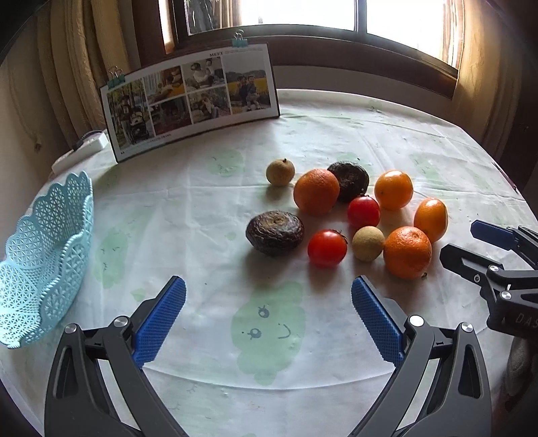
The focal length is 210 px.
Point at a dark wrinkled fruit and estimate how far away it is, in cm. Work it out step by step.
Pixel: (275, 232)
Edge pixels: (245, 233), (303, 233)
Size in the image = 303 - 245 = 58 px
Physical size ≈ 4.0 cm
Depth = focal length × physical size / size in the image = 210 × 4.0 / 58 = 14.5 cm
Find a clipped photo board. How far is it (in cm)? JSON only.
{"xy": [185, 96], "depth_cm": 26.3}
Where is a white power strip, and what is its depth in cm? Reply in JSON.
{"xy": [98, 142], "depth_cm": 32.0}
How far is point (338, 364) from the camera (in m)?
0.095
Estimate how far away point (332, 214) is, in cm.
17.3
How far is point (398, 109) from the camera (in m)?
0.361
